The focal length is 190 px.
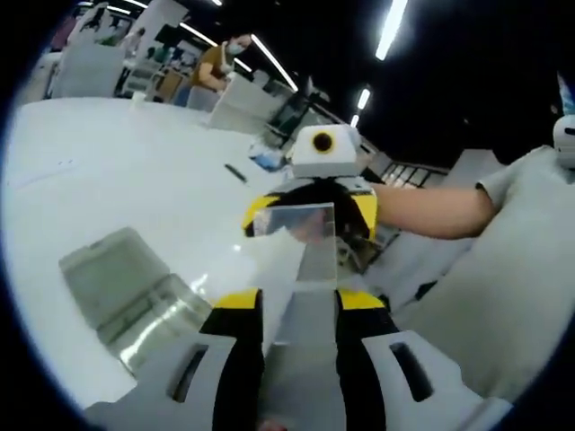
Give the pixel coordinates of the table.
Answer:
(108, 180)

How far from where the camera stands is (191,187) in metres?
0.486

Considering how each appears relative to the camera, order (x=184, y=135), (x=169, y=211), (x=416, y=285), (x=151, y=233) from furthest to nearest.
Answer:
(x=416, y=285) > (x=184, y=135) > (x=169, y=211) > (x=151, y=233)

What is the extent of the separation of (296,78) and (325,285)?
6.172 meters

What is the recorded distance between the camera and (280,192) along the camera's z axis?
0.604 ft

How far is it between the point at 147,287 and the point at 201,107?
148.4 cm

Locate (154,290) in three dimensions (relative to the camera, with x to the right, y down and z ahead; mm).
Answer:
(-194, 112, 192)

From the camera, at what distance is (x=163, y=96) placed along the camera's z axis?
108.45 inches

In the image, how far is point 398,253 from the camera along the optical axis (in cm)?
293.2

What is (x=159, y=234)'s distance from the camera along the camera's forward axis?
0.302 m

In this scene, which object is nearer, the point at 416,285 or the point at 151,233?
the point at 151,233

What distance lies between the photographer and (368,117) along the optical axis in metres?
5.370

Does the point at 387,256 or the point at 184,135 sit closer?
the point at 184,135

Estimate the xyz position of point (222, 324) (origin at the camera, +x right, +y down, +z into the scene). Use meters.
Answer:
(-0.032, 0.051, 0.069)

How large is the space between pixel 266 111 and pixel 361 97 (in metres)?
4.110

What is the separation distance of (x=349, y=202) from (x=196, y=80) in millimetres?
1494

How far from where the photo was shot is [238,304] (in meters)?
0.085

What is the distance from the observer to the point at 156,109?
72.9cm
